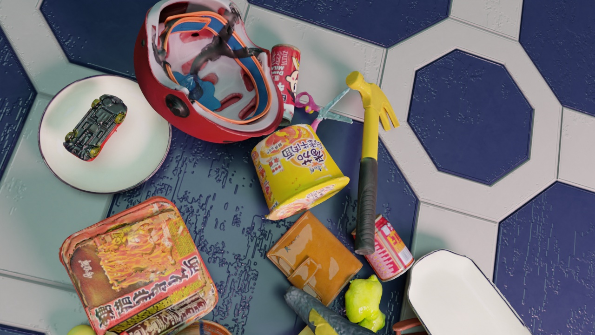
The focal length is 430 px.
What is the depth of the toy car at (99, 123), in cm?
63.4
